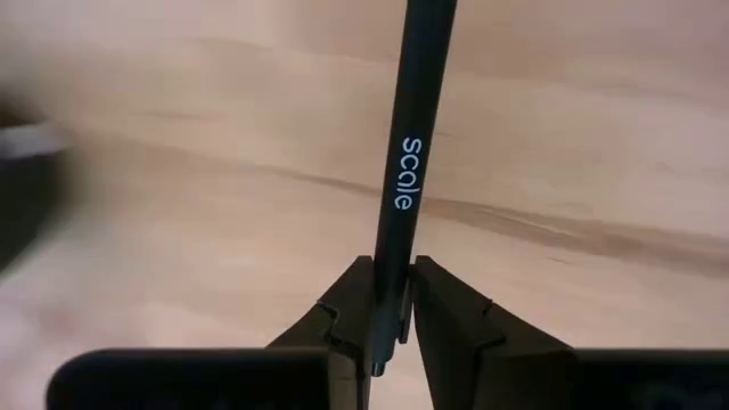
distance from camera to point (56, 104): 172 millimeters
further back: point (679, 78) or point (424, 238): point (424, 238)
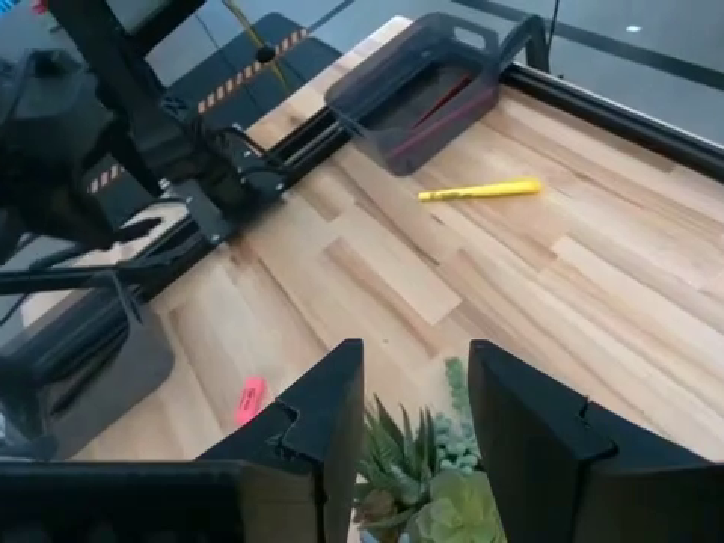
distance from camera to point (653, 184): 479 millimeters
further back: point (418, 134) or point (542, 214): point (418, 134)
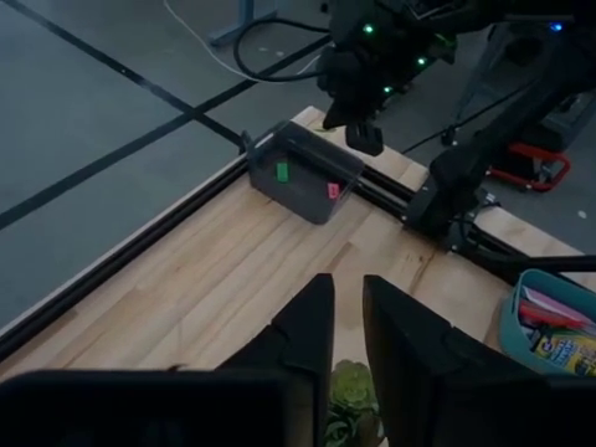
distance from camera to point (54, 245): 1564 millimeters
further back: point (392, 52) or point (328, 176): point (328, 176)
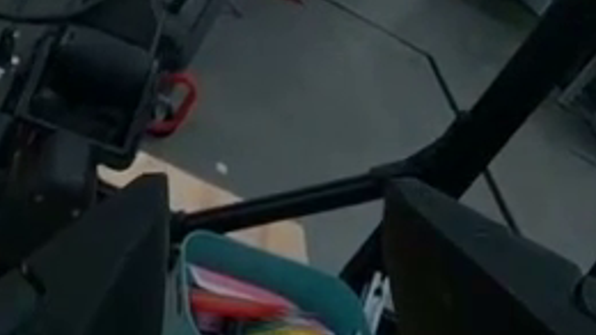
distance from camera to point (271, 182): 2764 millimeters
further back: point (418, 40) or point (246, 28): point (418, 40)
